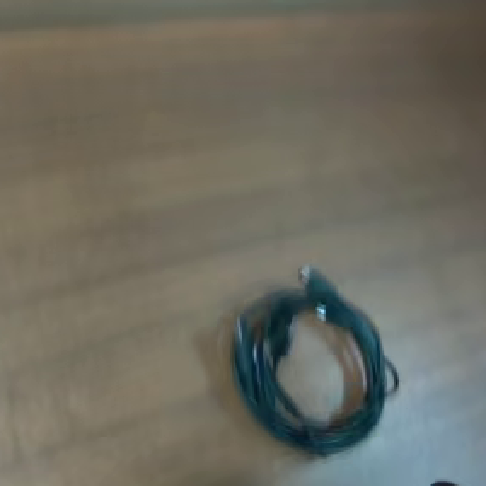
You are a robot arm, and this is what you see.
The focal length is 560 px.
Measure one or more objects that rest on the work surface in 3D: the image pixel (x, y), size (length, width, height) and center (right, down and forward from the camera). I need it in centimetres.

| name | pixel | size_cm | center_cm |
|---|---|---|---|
| coiled dark cable | [263, 329] | [12.3, 12.1, 1.9] | [5.1, 9.0, 41.0] |

